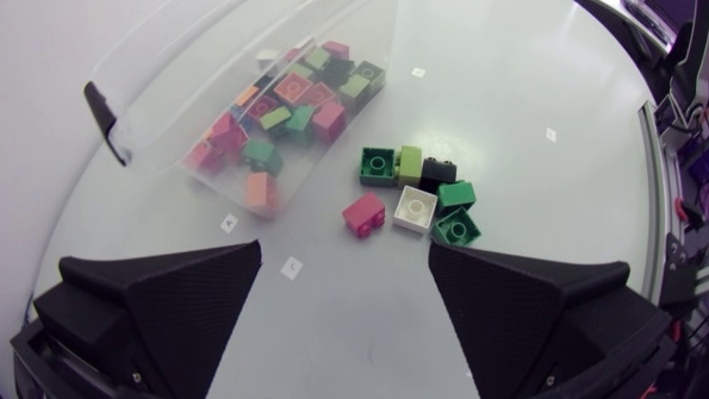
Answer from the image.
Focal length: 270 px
Of the spot at pixel (229, 272) and the spot at pixel (375, 55), the more distant from the viewpoint is the spot at pixel (375, 55).
Between the spot at pixel (329, 260) and the spot at pixel (229, 272), the distance is 166 millimeters.
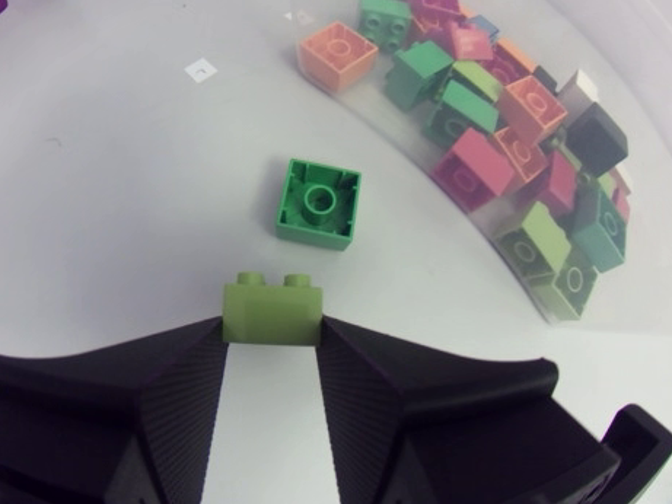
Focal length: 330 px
Of the spot at pixel (200, 22) and the spot at pixel (80, 302), the more distant from the viewpoint is the spot at pixel (200, 22).
Between the spot at pixel (80, 302) and the spot at pixel (181, 284), the distance is 57 millimeters.
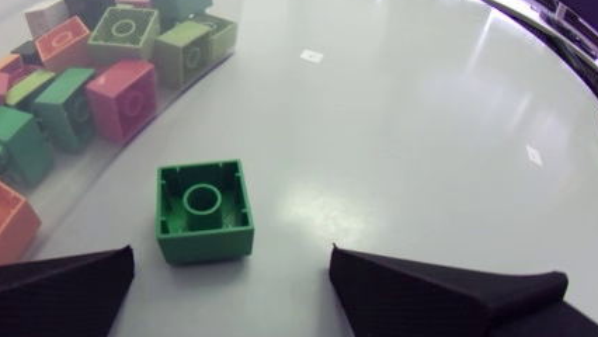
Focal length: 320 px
Of the spot at pixel (17, 101) and the spot at pixel (483, 45), the more distant from the viewpoint is the spot at pixel (483, 45).
Between the spot at pixel (55, 10) and the spot at pixel (285, 311), the distance is 122 millimeters.
